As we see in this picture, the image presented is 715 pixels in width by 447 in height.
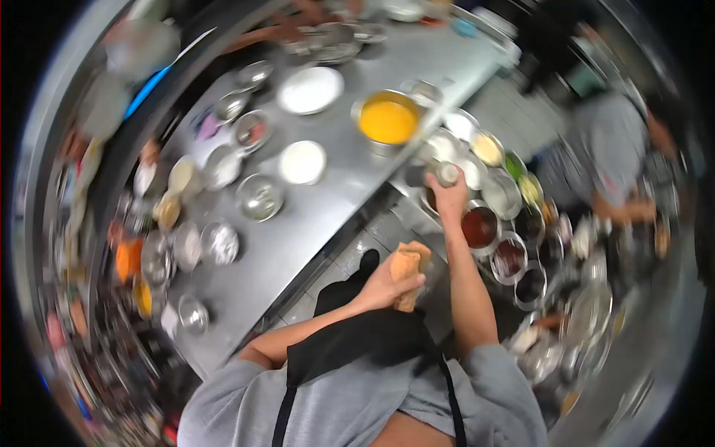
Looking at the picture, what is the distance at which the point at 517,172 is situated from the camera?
2.260 feet

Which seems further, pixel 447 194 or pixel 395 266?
pixel 447 194

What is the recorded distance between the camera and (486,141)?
690mm

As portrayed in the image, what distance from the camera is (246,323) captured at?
709 millimetres

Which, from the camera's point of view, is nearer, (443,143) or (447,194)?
(447,194)

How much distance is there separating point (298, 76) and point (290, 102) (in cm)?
13.8

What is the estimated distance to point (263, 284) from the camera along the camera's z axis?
70.5 centimetres

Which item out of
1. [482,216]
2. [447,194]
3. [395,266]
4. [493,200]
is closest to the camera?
[395,266]

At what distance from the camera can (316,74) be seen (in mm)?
720

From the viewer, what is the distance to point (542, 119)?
5.160 ft

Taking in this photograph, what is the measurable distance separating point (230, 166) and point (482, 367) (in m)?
0.894

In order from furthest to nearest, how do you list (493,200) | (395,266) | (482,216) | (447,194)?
(482,216) → (493,200) → (447,194) → (395,266)

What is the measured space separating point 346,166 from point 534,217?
715mm

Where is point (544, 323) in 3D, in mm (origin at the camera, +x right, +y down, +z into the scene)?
(779, 407, 688)

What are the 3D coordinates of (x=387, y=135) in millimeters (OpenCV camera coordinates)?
(74, -288, 663)

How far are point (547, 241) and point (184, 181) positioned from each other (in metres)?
1.508

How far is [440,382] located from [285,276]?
1.938 ft

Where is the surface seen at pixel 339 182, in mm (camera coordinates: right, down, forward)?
(-81, -154, 758)

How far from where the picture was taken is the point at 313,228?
723 mm

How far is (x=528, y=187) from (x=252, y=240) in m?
1.021

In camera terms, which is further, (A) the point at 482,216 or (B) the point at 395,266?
(A) the point at 482,216

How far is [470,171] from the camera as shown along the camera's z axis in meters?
0.725

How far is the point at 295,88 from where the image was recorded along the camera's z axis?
2.374 ft
